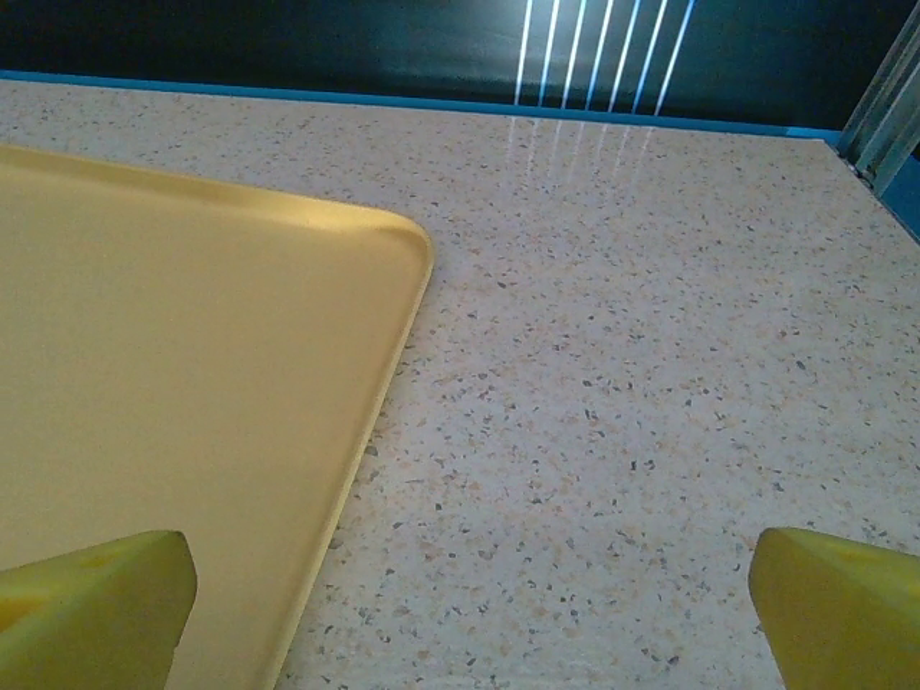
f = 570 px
**Question:** Euclidean distance, fingertips → the yellow plastic tray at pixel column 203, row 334, in inches? Round it.
**Answer:** 7 in

